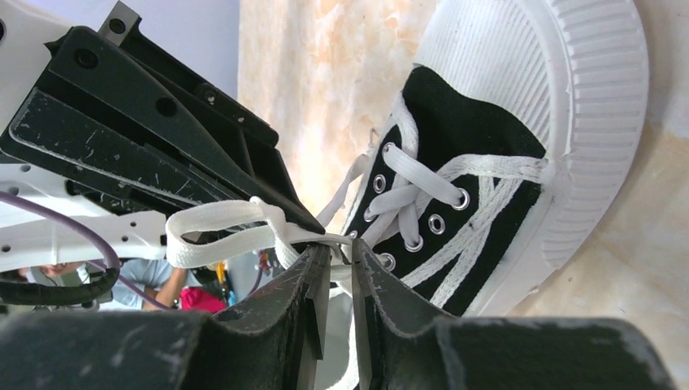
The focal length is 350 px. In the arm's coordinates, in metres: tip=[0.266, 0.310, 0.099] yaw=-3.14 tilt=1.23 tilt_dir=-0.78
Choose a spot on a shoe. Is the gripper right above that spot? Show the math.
Shoe: at (494, 168)
Spot straight below the gripper: (388, 238)
Offset right in the picture: about 0.047 m
Offset up in the picture: about 0.035 m
Picture right, in the arm's axes = (cos(yaw), sin(yaw)) = (cos(-3.14), sin(-3.14)) = (-1.000, -0.002)
Picture up, in the arm's axes = (-sin(yaw), cos(yaw)) = (0.002, -1.000)
Move = offset right * picture right + offset up * picture up = 0.047 * (-1.000, -0.002) + 0.035 * (0.002, -1.000) = (-0.047, -0.035) m
Goal = tip + move = (0.266, 0.310) + (-0.047, -0.035) = (0.219, 0.275) m
Length of the move = sqrt((-0.047)^2 + (-0.035)^2) = 0.059 m
Lined up (within 0.02 m)? 0.059 >= 0.02, so no
